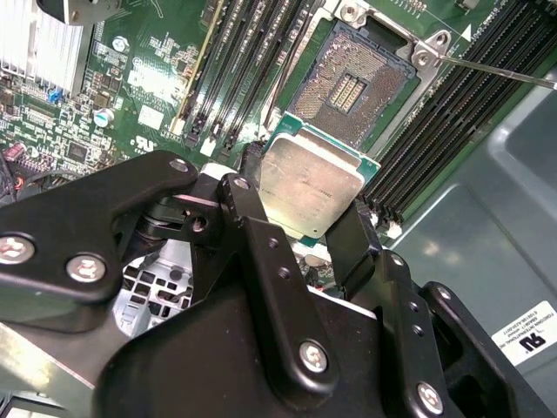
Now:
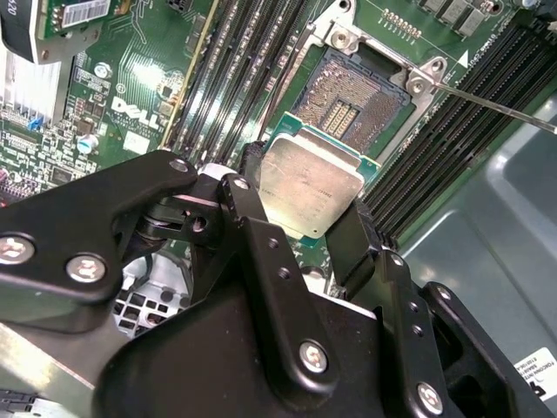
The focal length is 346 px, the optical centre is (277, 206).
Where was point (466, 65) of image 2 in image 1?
[470, 39]
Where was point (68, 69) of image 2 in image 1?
[87, 42]
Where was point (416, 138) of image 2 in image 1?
[421, 112]
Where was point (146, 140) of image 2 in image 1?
[160, 114]
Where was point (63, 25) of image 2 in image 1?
out of view
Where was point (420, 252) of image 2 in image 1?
[424, 226]
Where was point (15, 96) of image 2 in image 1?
[36, 69]
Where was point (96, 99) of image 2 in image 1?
[113, 73]
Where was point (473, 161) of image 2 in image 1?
[476, 135]
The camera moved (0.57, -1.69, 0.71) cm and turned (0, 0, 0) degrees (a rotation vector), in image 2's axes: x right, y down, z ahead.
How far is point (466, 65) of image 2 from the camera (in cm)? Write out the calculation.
Match in image 1: (470, 39)
Lens distortion: small
Corrected for the turn = (470, 39) rotated by (0, 0, 0) degrees = (470, 39)
Disparity in y = 39 − 65 = -26 px
Pixels from centre = 39 − 206 = -167 px
Depth = (focal length × move down − pixels from centre × move ahead) ÷ disparity = (346 × (-1.69) − (-167) × 0.71) ÷ (-26) = (-584.74 − (-118.57)) ÷ (-26) = -466.17 ÷ (-26) = 17.9 cm
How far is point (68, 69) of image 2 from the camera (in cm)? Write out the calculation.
Match in image 1: (87, 42)
Lens distortion: small
Corrected for the turn = (87, 42) rotated by (0, 0, 0) degrees = (87, 42)
Disparity in y = 42 − 69 = -27 px
Pixels from centre = 42 − 206 = -164 px
Depth = (focal length × move down − pixels from centre × move ahead) ÷ disparity = (346 × (-1.69) − (-164) × 0.71) ÷ (-27) = (-584.74 − (-116.44)) ÷ (-27) = -468.3 ÷ (-27) = 17.3 cm
